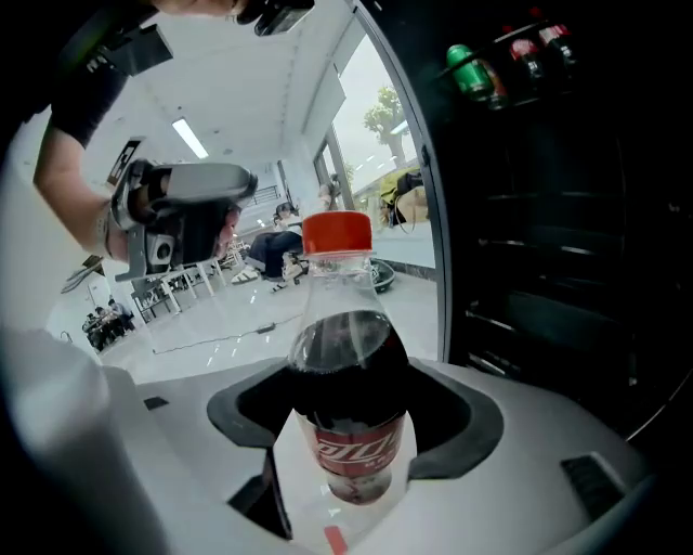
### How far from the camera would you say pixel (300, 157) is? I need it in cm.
261.0 cm

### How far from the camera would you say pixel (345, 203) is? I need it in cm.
212.3 cm

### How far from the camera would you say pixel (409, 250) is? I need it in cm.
109.1 cm

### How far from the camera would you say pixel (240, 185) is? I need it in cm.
10.9 cm

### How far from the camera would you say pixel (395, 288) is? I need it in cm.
105.0 cm

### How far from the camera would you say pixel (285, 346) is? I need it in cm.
75.2 cm

